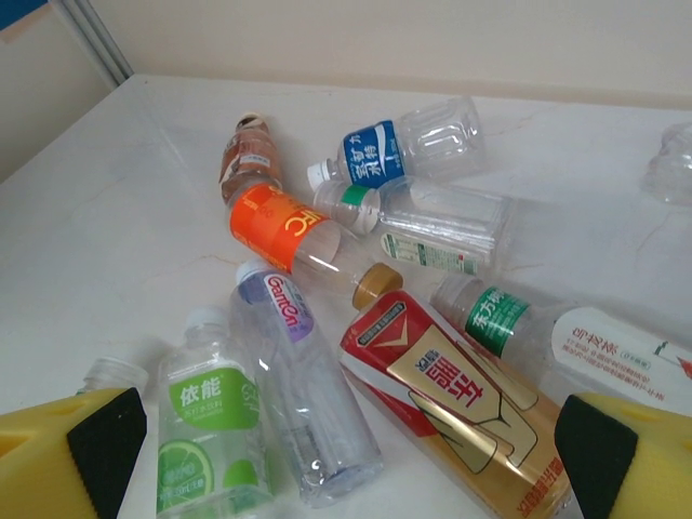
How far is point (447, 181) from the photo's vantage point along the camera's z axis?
381 mm

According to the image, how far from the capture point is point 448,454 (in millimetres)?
213

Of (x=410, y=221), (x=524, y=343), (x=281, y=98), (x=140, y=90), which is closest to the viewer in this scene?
(x=524, y=343)

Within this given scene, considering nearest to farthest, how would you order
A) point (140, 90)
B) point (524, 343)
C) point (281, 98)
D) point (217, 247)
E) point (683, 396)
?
point (683, 396), point (524, 343), point (217, 247), point (281, 98), point (140, 90)

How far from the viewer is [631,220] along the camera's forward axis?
33.3 cm

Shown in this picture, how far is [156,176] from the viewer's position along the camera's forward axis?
0.516m

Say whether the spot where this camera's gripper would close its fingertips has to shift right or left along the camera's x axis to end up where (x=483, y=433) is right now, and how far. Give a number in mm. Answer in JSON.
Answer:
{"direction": "right", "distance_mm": 66}

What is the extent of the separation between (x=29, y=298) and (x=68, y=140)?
1.005 ft

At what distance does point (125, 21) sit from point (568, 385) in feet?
2.503

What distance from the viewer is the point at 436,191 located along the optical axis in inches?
12.98

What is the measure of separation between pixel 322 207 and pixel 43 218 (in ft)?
1.247

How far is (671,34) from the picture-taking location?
0.360 m

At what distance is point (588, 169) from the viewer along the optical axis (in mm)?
375

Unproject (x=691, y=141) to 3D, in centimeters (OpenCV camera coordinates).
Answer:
(25.1, -8.6, 30.4)

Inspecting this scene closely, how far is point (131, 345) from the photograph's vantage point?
0.365m

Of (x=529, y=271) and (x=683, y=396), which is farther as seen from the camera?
(x=529, y=271)

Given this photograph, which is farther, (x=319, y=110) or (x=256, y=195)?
(x=319, y=110)

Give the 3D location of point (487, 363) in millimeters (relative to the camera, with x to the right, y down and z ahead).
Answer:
(77, 56, 227)

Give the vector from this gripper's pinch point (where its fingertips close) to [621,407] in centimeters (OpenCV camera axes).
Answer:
(5.3, -0.5, -1.2)

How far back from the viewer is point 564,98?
441 mm

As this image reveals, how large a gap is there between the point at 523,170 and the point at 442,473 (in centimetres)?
27.4

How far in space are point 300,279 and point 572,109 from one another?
0.327 metres

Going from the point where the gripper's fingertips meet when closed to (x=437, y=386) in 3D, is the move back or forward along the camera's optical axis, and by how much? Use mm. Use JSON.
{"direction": "forward", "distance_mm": 128}

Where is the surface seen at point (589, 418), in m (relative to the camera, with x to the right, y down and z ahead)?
(0.048, 0.031, 0.082)

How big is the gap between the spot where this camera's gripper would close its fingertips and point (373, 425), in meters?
0.203

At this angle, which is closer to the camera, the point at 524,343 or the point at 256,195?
the point at 524,343

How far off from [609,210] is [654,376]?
0.604 ft
